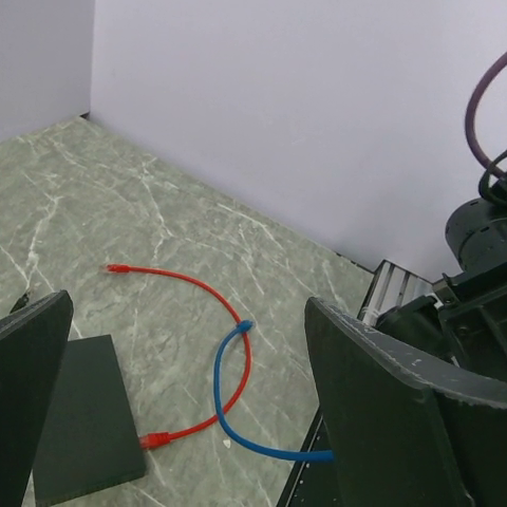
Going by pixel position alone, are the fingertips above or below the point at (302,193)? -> Below.
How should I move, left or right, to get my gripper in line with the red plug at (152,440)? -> Left.
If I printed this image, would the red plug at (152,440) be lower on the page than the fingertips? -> Yes.
